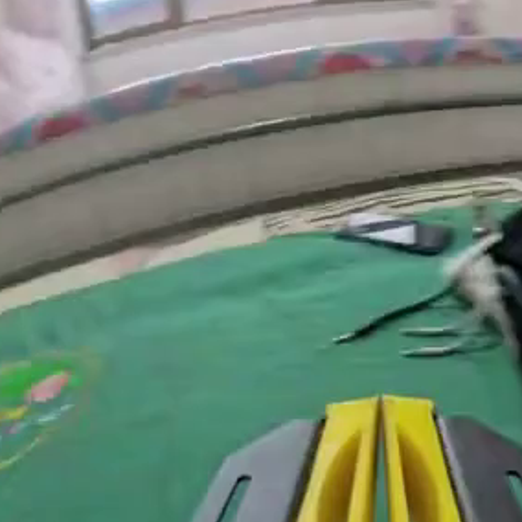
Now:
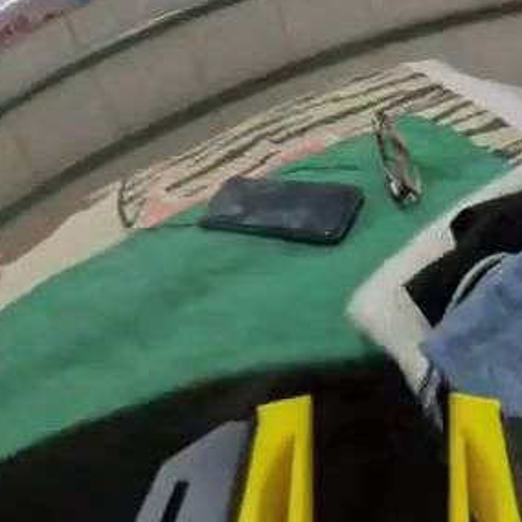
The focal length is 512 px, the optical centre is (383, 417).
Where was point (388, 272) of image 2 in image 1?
[472, 251]
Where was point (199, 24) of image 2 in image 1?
[334, 128]
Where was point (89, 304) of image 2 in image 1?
[237, 267]
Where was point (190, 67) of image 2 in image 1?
[320, 160]
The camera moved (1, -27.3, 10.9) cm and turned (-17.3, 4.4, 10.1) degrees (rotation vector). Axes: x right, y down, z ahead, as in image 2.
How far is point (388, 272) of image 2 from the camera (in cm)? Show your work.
Match in image 1: (472, 251)
Lens distortion: too large to triangulate
Depth: about 42.5 cm
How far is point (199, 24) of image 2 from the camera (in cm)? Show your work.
Match in image 1: (334, 128)
Lens distortion: too large to triangulate
Depth: about 97.7 cm
